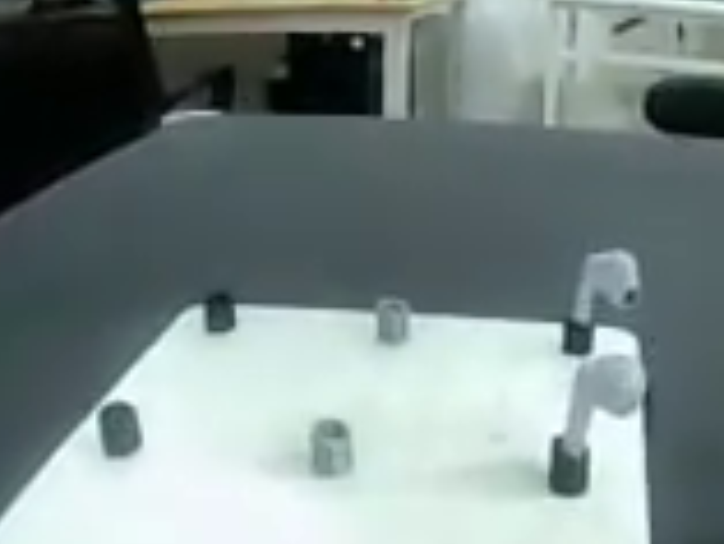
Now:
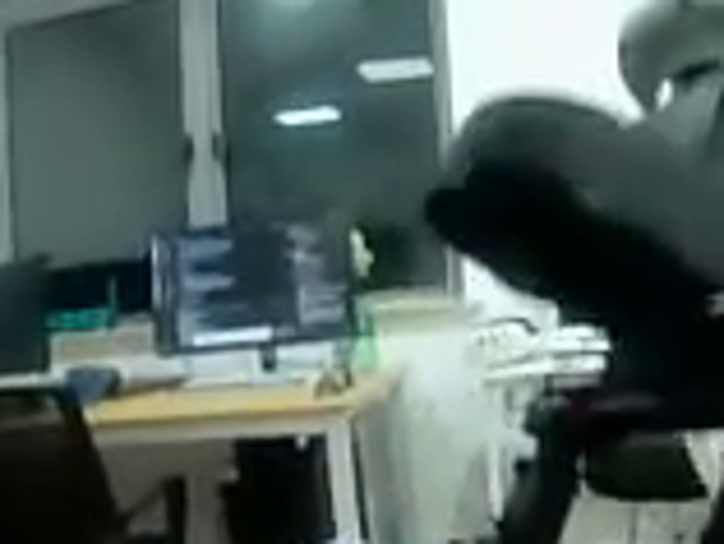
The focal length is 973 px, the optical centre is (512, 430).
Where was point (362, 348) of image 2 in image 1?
out of view
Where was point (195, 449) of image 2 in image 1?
[248, 42]
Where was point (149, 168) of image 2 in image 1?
out of view
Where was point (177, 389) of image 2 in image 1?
out of view
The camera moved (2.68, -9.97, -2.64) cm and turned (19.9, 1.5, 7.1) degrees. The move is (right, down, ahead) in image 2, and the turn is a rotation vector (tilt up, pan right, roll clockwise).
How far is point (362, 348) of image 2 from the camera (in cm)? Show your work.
Match in image 1: out of view, so can't triangulate
Estimated depth ≈ 259.6 cm
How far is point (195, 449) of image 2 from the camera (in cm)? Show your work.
Match in image 1: (248, 42)
Lens distortion: too large to triangulate
Estimated depth ≈ 246.7 cm
